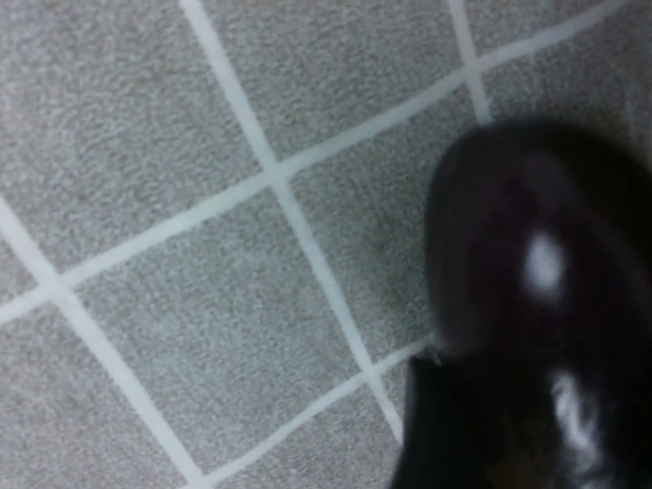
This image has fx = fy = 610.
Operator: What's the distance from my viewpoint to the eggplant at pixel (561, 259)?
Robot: From the viewpoint of this photo, the eggplant at pixel (561, 259) is 9.1 centimeters away.
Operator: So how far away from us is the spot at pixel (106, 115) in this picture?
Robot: In camera coordinates, the spot at pixel (106, 115) has a depth of 9.0 centimeters.
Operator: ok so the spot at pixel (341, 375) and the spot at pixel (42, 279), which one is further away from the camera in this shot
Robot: As for the spot at pixel (341, 375) and the spot at pixel (42, 279), the farther away is the spot at pixel (341, 375).
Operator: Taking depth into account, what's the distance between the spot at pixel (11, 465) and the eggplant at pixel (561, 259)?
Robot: As the crow flies, the spot at pixel (11, 465) to the eggplant at pixel (561, 259) is 9.5 centimeters.
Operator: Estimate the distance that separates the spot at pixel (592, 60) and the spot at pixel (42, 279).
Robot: Straight-line distance, the spot at pixel (592, 60) to the spot at pixel (42, 279): 10.3 centimeters.
